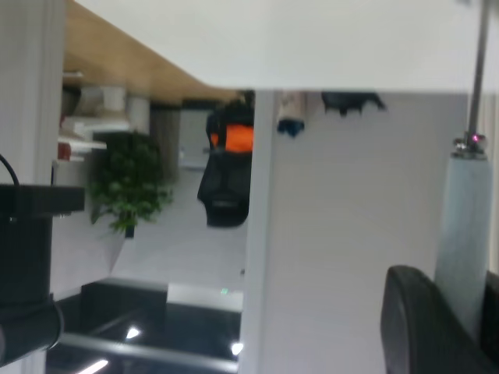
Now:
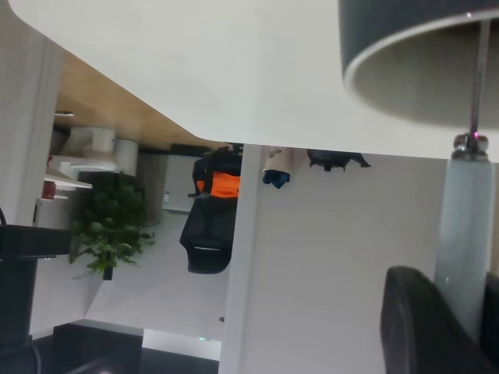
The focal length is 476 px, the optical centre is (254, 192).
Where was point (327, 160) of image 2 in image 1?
[342, 105]
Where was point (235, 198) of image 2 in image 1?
[249, 151]
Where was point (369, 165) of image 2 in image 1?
[386, 108]
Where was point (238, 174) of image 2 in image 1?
[251, 125]
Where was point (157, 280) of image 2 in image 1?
[178, 236]
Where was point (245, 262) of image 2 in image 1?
[262, 214]
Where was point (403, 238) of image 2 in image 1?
[423, 181]
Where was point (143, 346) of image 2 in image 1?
[168, 301]
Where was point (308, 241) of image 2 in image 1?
[325, 189]
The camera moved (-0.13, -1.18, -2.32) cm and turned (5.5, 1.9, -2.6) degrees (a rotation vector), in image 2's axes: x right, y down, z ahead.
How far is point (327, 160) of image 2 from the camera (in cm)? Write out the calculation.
In image 1: (342, 105)
Lens distortion: small
With the camera's turn undone = (342, 105) rotated by (-5.5, -1.9, 2.6) degrees = (328, 156)
Parallax in y = 156 - 160 = -4 px, too small to triangulate
Depth by eye ~ 150.2 cm
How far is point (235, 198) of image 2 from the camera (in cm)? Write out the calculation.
In image 1: (249, 151)
Lens distortion: small
With the camera's turn undone = (249, 151) rotated by (-5.5, -1.9, 2.6) degrees = (234, 196)
Parallax in y = 196 - 198 = -2 px, too small to triangulate
Depth by eye ~ 350.5 cm
